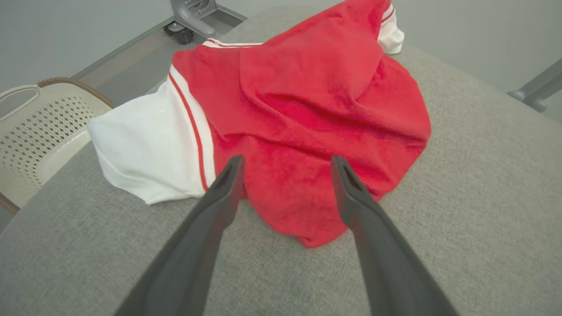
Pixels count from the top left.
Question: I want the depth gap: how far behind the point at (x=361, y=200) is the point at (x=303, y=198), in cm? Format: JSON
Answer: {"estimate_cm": 6}

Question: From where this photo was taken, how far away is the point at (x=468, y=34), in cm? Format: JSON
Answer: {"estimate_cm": 47}

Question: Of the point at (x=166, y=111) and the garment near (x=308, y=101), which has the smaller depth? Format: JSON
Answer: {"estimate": "garment near (x=308, y=101)"}

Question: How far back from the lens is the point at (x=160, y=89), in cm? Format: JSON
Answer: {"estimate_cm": 21}

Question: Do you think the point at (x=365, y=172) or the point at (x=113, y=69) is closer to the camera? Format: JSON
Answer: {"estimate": "point at (x=365, y=172)"}

